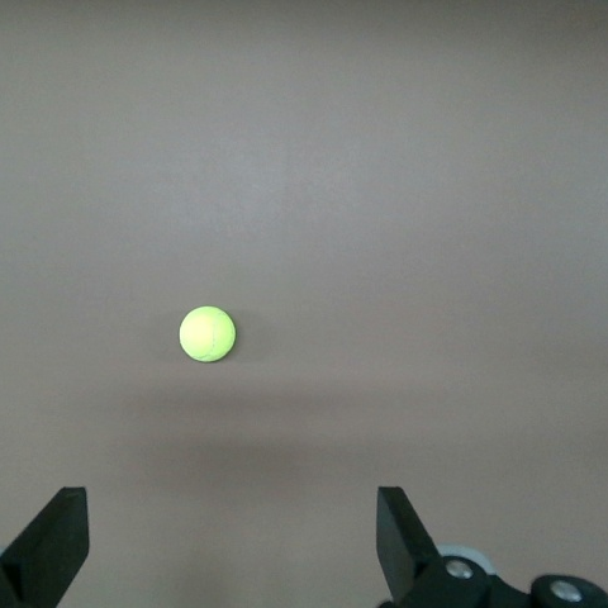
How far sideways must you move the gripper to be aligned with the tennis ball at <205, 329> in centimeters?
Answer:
Left by 6 centimetres
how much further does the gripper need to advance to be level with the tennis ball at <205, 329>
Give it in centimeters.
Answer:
41 centimetres
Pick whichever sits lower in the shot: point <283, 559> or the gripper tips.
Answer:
Point <283, 559>
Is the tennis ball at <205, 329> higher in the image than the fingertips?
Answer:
Yes
